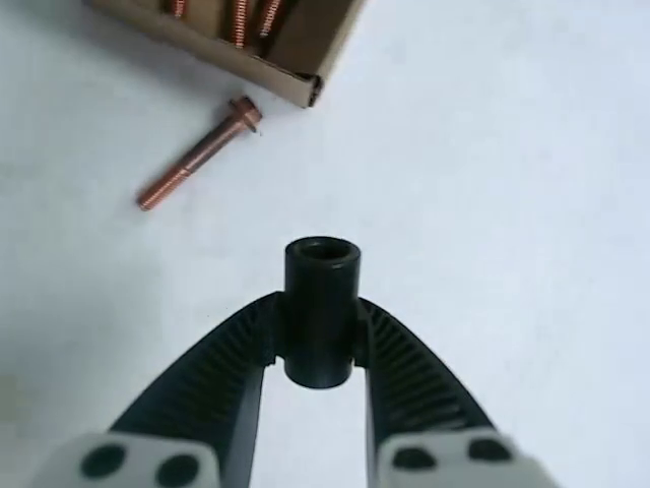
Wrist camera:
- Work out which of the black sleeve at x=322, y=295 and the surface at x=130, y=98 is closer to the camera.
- The black sleeve at x=322, y=295.
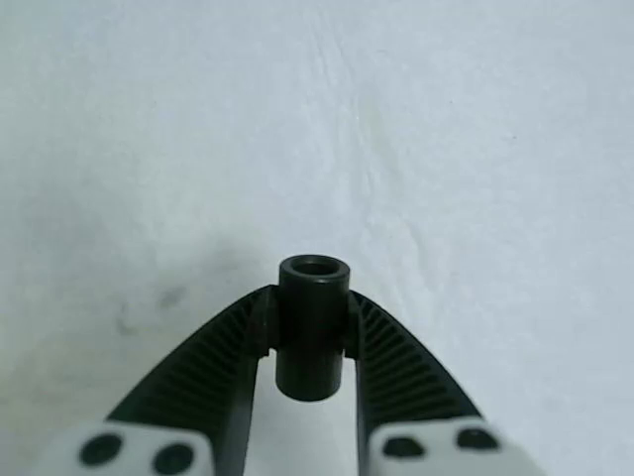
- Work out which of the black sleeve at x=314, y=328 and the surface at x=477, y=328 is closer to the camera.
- The black sleeve at x=314, y=328.
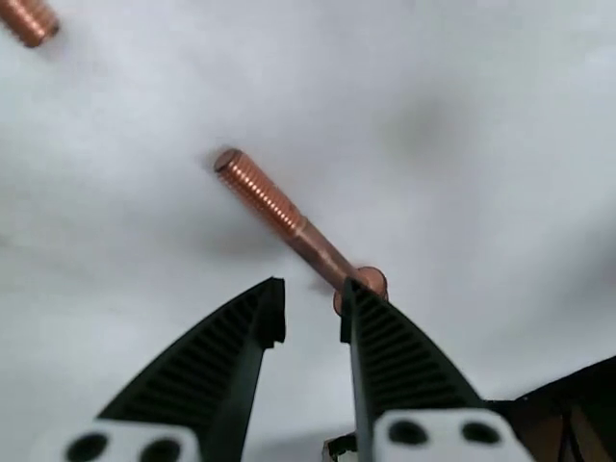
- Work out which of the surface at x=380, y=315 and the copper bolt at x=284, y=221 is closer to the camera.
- The surface at x=380, y=315.
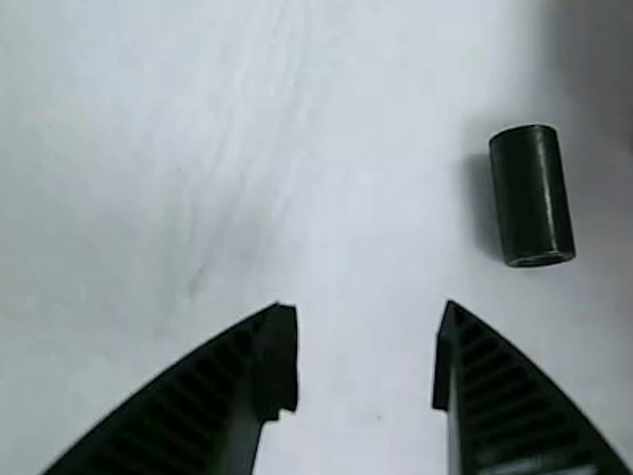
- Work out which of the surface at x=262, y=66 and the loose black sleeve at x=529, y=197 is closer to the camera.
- The loose black sleeve at x=529, y=197.
